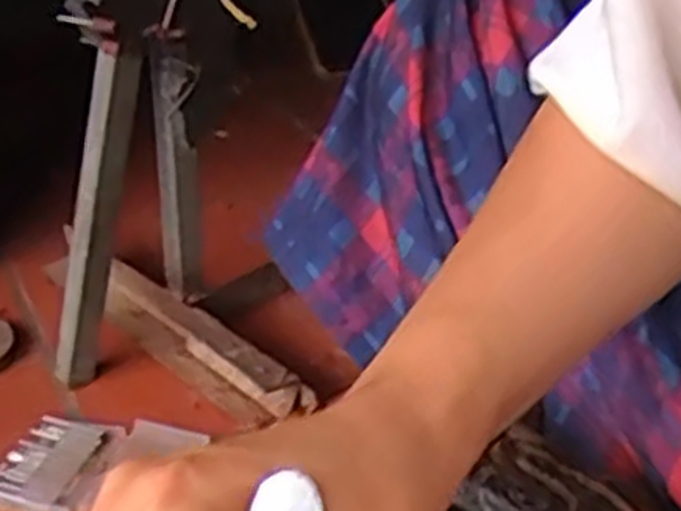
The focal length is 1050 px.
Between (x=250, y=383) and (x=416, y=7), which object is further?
(x=250, y=383)

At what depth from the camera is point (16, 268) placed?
101.2 cm

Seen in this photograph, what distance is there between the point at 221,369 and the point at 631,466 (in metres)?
0.422

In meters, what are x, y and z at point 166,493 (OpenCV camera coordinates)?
(-0.038, 0.052, 0.231)

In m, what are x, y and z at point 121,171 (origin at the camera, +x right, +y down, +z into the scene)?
(-0.170, -0.065, 0.807)

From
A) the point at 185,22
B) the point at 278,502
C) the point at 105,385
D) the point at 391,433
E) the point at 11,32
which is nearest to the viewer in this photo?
the point at 278,502

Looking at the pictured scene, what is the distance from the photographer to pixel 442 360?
0.295 meters

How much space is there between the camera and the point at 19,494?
2.386 feet

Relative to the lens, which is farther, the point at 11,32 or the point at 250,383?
the point at 11,32

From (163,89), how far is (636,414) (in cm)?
46.2

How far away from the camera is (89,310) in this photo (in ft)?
2.741

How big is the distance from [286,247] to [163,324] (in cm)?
30.1

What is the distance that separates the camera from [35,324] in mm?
943

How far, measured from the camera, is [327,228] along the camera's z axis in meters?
0.593

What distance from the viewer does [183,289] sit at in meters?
0.872

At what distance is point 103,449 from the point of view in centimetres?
77.1

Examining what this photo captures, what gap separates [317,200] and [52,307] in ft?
1.450

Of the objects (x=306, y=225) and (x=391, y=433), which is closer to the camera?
(x=391, y=433)

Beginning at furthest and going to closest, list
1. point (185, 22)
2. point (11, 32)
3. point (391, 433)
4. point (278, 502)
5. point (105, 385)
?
point (11, 32) > point (105, 385) > point (185, 22) > point (391, 433) > point (278, 502)

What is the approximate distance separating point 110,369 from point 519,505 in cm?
57.0

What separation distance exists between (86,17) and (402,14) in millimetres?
228

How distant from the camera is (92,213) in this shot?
0.801 meters

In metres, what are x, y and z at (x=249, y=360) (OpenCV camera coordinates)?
(-0.068, 0.077, 0.777)
